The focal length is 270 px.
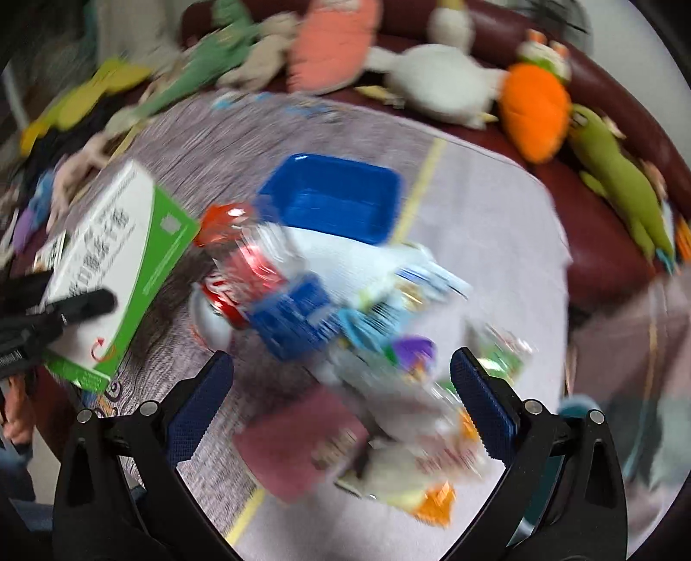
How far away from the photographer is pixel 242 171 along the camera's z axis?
36.6 centimetres

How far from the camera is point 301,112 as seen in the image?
45.0cm

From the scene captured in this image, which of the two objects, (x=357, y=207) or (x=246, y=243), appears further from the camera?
(x=357, y=207)

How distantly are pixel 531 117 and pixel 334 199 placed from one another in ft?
2.25

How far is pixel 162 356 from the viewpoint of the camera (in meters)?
0.22

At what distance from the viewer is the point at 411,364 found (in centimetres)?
19.7

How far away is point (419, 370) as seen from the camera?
198 mm

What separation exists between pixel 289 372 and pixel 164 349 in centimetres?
13.9

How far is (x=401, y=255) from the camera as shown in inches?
8.61

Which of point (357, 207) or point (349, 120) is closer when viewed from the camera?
point (357, 207)

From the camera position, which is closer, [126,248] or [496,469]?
[126,248]

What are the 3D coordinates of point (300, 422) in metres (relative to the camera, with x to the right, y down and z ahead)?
(-0.029, 0.100, 0.164)

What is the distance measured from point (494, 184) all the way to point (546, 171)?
1.410 ft

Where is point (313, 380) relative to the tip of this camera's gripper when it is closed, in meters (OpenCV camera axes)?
(-0.027, 0.055, 0.096)

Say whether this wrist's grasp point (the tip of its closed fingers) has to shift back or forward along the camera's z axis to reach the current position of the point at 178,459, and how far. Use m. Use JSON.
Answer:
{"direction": "back", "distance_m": 0.075}

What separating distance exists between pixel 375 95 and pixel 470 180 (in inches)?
15.98

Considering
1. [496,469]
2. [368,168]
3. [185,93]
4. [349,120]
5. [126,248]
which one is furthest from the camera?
[185,93]

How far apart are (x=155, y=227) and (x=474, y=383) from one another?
0.626ft

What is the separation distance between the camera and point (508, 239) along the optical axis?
315 millimetres

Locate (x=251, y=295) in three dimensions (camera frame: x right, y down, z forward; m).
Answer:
(-0.074, 0.014, 0.208)

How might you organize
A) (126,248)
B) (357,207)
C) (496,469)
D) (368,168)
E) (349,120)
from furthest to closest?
(349,120)
(357,207)
(368,168)
(496,469)
(126,248)

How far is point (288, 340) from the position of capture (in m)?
0.18

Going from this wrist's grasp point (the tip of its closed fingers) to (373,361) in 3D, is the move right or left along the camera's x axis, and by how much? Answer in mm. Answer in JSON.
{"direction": "right", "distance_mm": 23}

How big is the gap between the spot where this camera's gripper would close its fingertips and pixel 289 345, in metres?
0.06

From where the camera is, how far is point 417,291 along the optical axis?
0.21m

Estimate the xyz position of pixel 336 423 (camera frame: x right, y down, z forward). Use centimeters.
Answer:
(-0.4, 10.0, 16.4)

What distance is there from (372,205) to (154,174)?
401 mm
